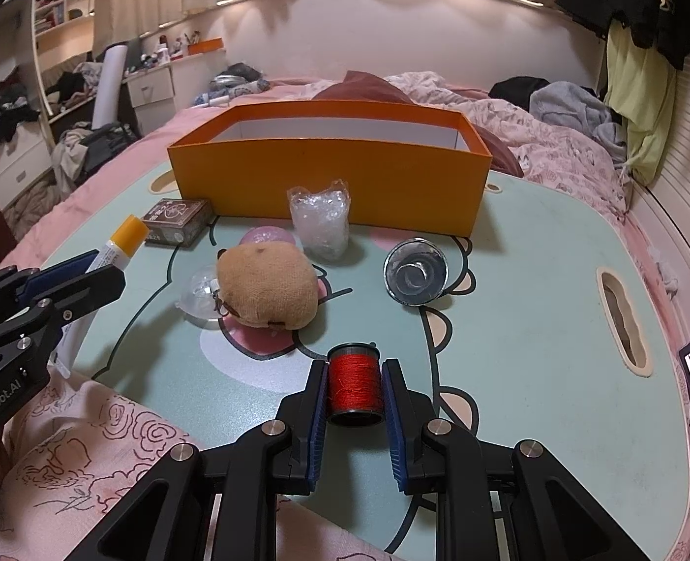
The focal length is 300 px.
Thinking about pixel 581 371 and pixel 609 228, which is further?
pixel 609 228

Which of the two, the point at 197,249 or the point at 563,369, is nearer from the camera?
the point at 563,369

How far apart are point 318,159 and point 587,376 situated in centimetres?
21.5

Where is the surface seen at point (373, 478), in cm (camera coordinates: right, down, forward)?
(1.1, 7.9, 10.3)

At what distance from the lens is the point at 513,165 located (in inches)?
15.52

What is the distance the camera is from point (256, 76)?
1256 mm

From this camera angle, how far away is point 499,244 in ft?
0.68

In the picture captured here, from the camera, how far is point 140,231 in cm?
13.4

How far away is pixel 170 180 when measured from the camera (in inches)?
12.77

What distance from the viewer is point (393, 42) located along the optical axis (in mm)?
1021

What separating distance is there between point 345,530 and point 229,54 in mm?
1872

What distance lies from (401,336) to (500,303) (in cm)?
6.9

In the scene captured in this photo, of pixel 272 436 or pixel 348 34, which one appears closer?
pixel 272 436

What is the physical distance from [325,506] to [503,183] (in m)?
0.33

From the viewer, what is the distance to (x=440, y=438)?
0.220ft

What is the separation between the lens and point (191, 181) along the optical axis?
21.6cm

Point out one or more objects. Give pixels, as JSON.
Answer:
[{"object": "red thread spool", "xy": [355, 383]}]

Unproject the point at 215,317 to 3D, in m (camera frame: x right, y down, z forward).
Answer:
(-0.072, 0.020, 0.157)
